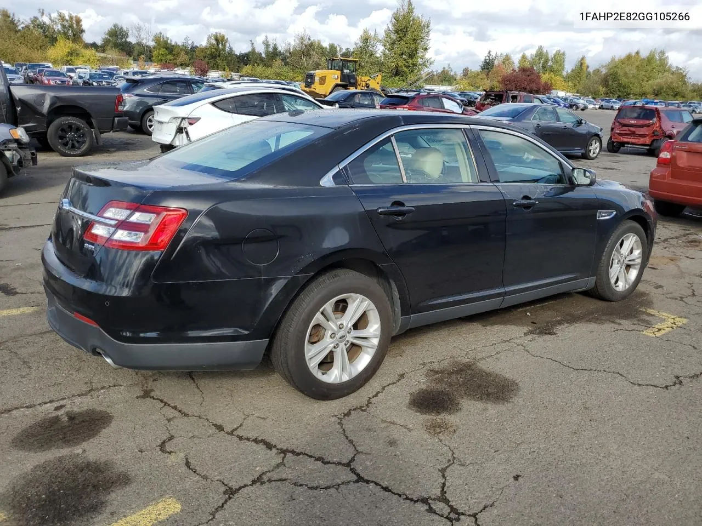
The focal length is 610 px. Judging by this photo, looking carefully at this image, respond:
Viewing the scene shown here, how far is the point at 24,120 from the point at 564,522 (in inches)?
528

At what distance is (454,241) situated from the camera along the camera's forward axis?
158 inches

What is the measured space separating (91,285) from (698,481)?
10.2 feet

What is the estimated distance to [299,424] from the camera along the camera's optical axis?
333cm

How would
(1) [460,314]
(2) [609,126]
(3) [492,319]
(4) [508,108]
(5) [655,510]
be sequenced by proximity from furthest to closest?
1. (2) [609,126]
2. (4) [508,108]
3. (3) [492,319]
4. (1) [460,314]
5. (5) [655,510]

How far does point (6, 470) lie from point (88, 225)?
1223 millimetres

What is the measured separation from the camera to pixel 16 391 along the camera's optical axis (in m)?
3.53

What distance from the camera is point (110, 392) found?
3578 millimetres

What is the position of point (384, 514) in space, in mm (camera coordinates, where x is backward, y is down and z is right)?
(-2645, 1085, 143)

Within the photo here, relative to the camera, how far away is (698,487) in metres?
2.90

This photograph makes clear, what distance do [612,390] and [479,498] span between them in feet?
5.01

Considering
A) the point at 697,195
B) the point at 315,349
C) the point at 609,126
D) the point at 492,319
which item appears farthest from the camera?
the point at 609,126

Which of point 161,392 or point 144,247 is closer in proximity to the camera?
point 144,247

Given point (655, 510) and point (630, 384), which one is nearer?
point (655, 510)

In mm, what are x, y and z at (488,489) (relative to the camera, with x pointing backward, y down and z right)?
(-2838, 1050, 636)

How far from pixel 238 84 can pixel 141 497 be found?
820 inches

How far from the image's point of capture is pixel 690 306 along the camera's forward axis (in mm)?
5574

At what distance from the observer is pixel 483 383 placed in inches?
153

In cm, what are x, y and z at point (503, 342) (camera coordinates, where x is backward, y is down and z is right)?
(-456, 59, 114)

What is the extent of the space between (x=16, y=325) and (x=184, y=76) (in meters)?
15.5

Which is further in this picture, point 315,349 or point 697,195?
point 697,195

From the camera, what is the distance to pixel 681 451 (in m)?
3.19

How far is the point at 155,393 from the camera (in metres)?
3.60
